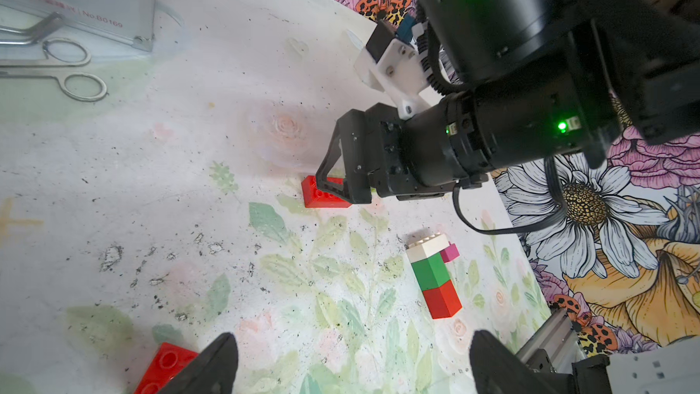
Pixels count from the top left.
The lime brick at pixel 431,273 sits on which side of the fingers, left or right? -> For the lime brick at pixel 431,273, it's right.
tcp to the lime brick at pixel 431,273 along the approach axis, how far
I need it in mm. -> 216 millimeters along the approach axis.
From this vantage point, how far off is the red lego brick at pixel 441,299? I need it in mm. -> Maybe 353 millimeters.
From the wrist camera, does the red lego brick at pixel 441,299 show up left or right of the gripper? -> Right.
